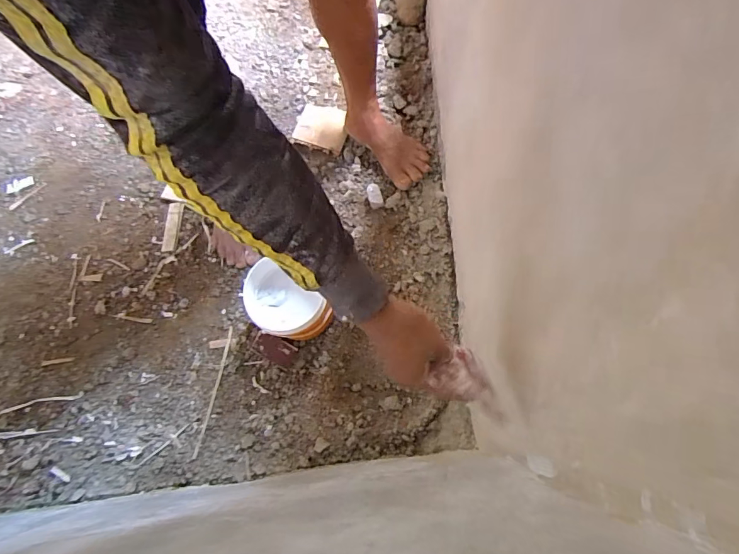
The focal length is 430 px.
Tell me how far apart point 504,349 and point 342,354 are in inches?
17.02

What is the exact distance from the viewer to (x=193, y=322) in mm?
940

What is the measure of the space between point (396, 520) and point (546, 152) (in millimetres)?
347

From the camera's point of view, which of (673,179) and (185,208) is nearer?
(673,179)

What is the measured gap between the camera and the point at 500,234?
54.8cm

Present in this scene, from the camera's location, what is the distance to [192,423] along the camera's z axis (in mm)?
860

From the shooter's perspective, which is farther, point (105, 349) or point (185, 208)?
point (185, 208)

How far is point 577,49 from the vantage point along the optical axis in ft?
1.08

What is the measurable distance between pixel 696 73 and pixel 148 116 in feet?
1.04

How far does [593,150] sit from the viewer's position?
0.30 m

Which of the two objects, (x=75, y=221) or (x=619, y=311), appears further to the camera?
(x=75, y=221)

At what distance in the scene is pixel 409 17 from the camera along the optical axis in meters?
1.04

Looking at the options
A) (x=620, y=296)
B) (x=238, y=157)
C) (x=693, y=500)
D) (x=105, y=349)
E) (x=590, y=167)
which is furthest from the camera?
(x=105, y=349)

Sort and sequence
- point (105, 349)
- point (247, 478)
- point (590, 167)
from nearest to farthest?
point (590, 167)
point (247, 478)
point (105, 349)

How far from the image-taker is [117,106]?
274mm

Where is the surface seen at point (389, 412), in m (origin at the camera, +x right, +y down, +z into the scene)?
(0.040, 0.264, 0.846)

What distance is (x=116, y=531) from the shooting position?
0.48m

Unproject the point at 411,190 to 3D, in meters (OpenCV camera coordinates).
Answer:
(0.093, -0.193, 0.967)

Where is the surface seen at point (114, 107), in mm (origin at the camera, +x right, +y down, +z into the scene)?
(-161, -107, 275)

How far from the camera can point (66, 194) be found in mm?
1011

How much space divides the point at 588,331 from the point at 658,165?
0.442 ft

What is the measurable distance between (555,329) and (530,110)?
0.22 m

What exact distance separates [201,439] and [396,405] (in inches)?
15.29
